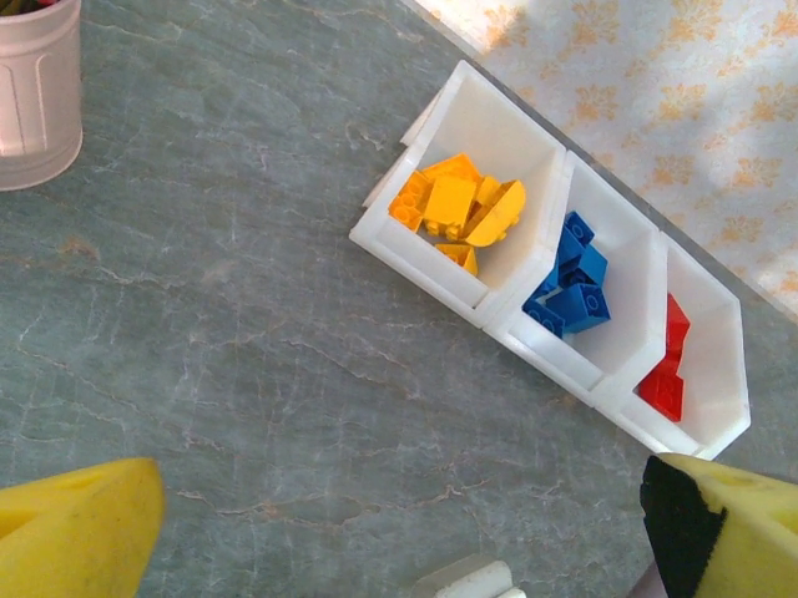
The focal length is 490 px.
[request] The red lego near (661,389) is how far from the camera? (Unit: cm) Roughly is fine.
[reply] It's 46 centimeters away.
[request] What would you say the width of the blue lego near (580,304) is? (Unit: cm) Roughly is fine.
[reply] Around 4 centimeters, I'd say.
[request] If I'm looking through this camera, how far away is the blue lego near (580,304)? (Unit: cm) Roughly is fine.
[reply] About 41 centimeters from the camera.
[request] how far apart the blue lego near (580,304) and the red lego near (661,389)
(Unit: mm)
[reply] Roughly 131 millimeters.
